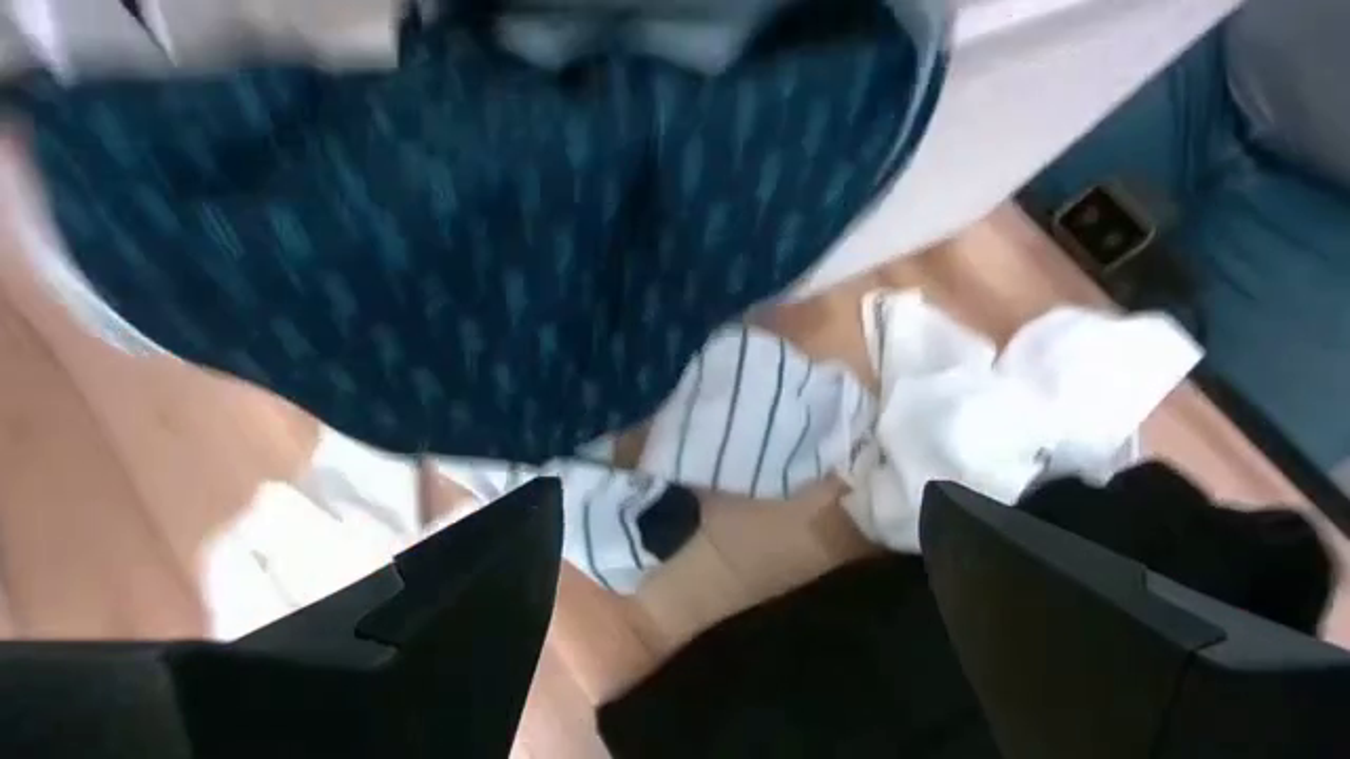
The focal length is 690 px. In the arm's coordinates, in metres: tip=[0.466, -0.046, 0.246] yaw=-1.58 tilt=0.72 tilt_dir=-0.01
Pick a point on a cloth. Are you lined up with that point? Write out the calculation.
Cloth: at (823, 675)
Where the gripper would land if lowered straight down: (706, 604)
Gap right in the picture ≈ 0.043 m
Gap up in the picture ≈ -0.030 m
Picture right, in the arm's axes = (cos(yaw), sin(yaw)) = (cos(-1.58), sin(-1.58)) = (-0.009, -1.000)
Picture up, in the arm's axes = (-sin(yaw), cos(yaw)) = (1.000, -0.009)
Move = gap right * picture right + gap up * picture up = 0.043 * (-0.009, -1.000) + (-0.030) * (1.000, -0.009) = (-0.030, -0.043) m
Goal = tip + move = (0.466, -0.046) + (-0.030, -0.043) = (0.436, -0.089) m
Distance to move = sqrt((-0.030)^2 + (-0.043)^2) = 0.052 m
Lined up (within 0.02 m)? 0.052 >= 0.02, so no
